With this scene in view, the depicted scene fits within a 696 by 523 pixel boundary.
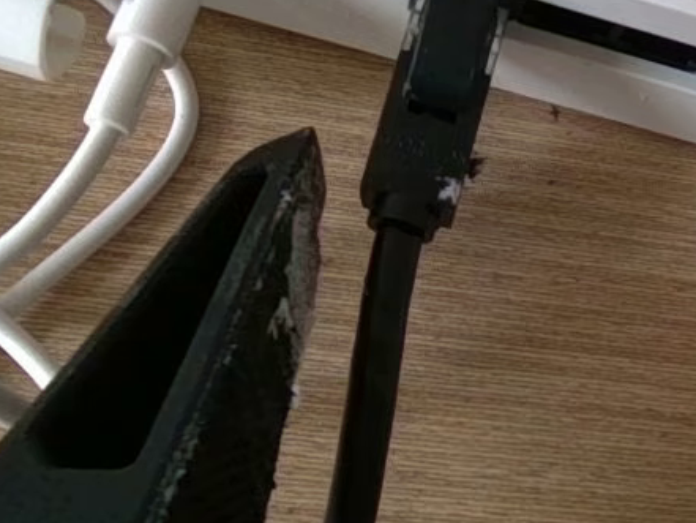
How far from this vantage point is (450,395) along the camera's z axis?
134 millimetres

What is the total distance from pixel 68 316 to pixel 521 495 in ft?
0.199

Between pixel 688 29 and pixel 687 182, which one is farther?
pixel 687 182

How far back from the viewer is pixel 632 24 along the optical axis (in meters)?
0.115

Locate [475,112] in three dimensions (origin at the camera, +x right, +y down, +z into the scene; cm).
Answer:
(1.4, -1.6, 11.1)

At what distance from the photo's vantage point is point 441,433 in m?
0.132

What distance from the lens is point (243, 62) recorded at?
14.6cm

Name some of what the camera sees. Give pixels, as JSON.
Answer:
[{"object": "black ethernet cable", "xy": [426, 114]}]

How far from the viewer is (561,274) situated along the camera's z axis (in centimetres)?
13.8

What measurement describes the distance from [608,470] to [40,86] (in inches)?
3.55

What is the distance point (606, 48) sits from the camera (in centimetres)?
12.4

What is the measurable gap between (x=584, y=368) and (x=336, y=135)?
4.7cm

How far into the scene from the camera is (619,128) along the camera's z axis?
5.64 inches

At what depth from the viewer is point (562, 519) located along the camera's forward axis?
129 millimetres

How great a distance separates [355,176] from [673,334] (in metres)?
0.049

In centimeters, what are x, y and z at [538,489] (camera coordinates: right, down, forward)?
(2.5, 2.9, 13.0)

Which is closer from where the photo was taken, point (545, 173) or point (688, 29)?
point (688, 29)
